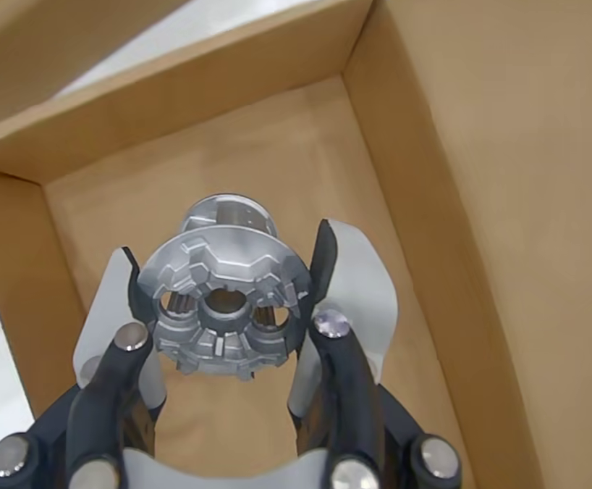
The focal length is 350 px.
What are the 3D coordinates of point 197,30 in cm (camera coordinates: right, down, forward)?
(-6.1, -13.4, 20.2)

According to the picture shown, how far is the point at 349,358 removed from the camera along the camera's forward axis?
0.081 metres

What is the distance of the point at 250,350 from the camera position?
115 millimetres

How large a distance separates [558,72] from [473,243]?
0.070 meters

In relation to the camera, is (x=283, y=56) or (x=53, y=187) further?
(x=53, y=187)

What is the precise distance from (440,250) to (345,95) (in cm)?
10.5

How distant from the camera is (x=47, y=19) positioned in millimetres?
145

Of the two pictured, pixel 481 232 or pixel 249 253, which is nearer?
pixel 249 253

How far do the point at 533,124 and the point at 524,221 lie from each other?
0.037 m

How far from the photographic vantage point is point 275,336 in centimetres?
11.4

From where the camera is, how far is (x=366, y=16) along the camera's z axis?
6.22 inches

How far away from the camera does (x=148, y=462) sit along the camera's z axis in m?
0.059

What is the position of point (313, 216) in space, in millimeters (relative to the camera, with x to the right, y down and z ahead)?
(9, -16, 212)

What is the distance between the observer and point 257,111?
8.12 inches

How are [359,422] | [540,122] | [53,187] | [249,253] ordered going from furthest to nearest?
[53,187], [540,122], [249,253], [359,422]

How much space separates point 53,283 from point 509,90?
24.1cm

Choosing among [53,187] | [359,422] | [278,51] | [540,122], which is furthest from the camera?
[53,187]

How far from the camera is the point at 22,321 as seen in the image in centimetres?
15.2

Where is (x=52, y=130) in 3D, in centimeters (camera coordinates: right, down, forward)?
(-11.7, -5.4, 14.8)

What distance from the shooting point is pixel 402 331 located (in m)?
0.219

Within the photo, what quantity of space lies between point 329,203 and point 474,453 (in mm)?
168

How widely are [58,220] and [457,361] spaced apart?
0.247 meters

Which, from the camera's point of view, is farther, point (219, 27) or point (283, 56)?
point (219, 27)
